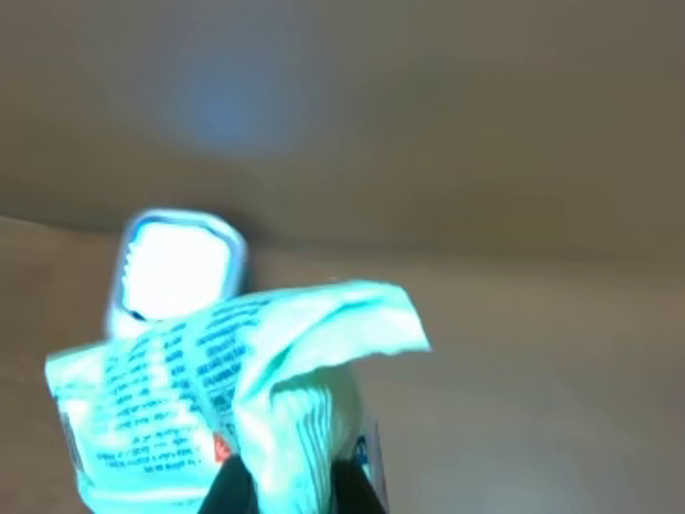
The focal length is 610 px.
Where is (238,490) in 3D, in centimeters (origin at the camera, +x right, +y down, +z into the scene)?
(-1.3, 2.9, 7.6)

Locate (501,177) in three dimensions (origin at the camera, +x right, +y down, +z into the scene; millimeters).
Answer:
(120, -60, 472)

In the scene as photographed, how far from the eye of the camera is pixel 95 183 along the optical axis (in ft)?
1.89

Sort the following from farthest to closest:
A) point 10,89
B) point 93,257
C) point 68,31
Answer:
point 93,257 > point 10,89 > point 68,31

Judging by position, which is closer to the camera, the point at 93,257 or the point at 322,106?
the point at 322,106

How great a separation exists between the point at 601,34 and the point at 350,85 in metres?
0.15

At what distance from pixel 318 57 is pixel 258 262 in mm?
225

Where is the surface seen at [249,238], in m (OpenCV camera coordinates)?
(-0.091, -0.018, 0.589)

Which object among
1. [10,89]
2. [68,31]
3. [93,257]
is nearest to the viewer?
[68,31]

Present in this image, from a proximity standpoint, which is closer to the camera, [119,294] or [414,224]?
[119,294]

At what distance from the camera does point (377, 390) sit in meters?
0.49

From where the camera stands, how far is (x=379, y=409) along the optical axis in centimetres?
48.0

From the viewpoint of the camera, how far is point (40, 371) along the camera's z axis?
53.3 centimetres

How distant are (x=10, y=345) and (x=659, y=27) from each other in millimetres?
567

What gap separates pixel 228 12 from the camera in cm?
38.2

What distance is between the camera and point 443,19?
1.187 ft

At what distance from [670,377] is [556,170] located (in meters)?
0.18

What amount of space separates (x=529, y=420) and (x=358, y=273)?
7.38 inches

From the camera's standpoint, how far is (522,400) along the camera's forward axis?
47.1 centimetres

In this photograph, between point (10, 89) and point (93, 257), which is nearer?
point (10, 89)

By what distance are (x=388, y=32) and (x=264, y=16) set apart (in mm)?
78

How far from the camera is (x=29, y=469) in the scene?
0.48 metres

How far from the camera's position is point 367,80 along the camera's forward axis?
410 millimetres
